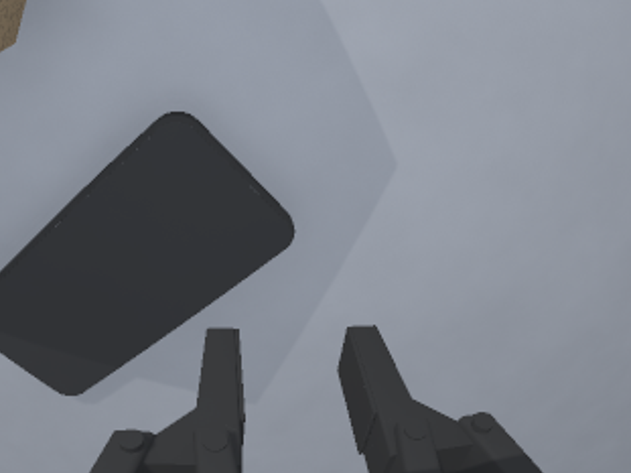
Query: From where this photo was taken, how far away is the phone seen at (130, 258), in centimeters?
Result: ~20.3 centimeters
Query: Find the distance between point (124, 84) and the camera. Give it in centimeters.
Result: ~17.3 centimeters
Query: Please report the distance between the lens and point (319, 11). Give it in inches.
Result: ~6.8 inches
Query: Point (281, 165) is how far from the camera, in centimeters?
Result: ~20.3 centimeters
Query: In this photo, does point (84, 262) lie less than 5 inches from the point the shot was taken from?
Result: no
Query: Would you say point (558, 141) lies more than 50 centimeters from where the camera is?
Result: no
